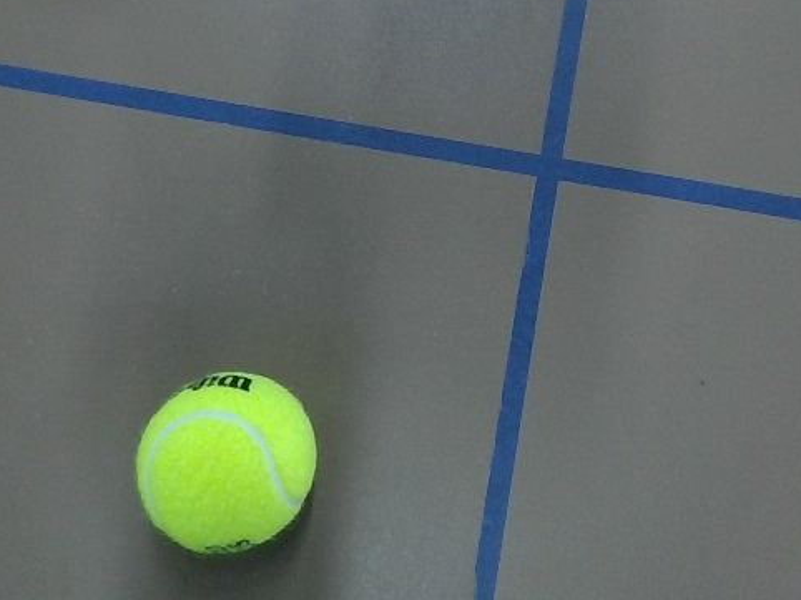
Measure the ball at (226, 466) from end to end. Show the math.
Real span ≈ 6.5 cm
Opposite edges: (226, 373), (226, 552)
Apparent span = 552 − 373 = 179 px
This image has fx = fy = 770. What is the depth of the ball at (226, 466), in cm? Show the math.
Distance from the camera = focal length × real span / apparent span = 770 × 6.5 / 179 = 28.0 cm
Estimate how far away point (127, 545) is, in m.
0.338
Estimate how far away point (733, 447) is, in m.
0.341
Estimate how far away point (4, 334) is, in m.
0.346
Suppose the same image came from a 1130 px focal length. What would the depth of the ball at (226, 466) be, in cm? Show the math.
Distance from the camera = focal length × real span / apparent span = 1130 × 6.5 / 179 = 41.0 cm
